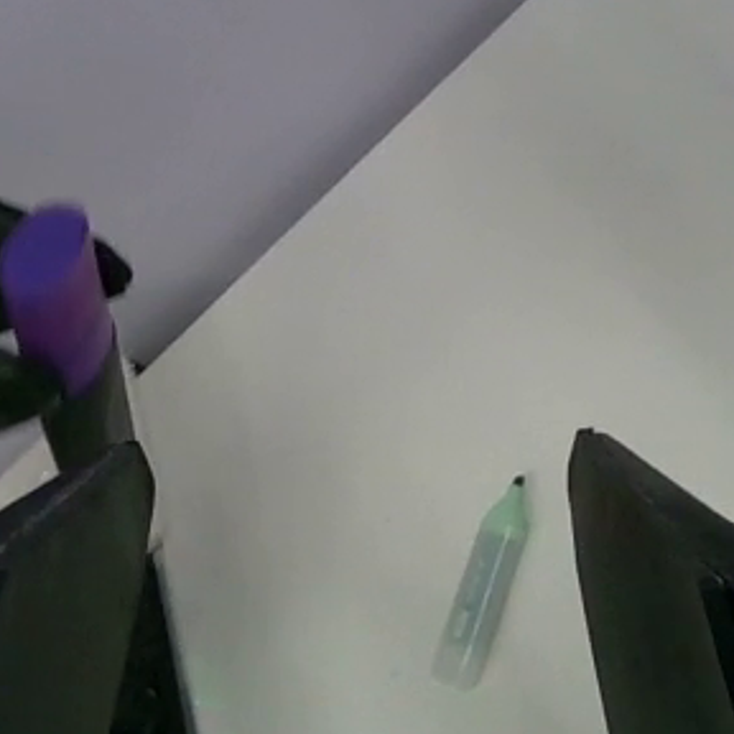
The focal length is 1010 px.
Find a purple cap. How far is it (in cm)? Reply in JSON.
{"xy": [47, 273], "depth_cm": 19.0}
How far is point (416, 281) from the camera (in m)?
0.61
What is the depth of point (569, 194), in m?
0.56
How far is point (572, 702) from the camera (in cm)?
42.9
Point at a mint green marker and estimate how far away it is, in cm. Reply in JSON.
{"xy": [495, 559], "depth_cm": 47.4}
